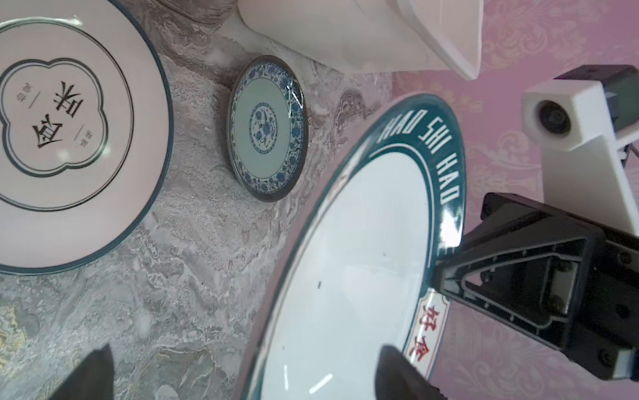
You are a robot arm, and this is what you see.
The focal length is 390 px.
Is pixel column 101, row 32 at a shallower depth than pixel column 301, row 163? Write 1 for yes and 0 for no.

1

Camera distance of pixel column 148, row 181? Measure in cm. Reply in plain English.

29.2cm.

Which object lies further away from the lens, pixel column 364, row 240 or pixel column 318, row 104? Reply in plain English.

Pixel column 318, row 104 is the farther one.

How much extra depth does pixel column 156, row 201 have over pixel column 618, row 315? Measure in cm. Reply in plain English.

Approximately 7.6cm.

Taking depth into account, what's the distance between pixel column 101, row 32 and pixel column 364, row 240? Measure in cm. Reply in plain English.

22.7cm or so.

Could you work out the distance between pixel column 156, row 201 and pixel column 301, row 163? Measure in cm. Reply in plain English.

They're about 20.9cm apart.

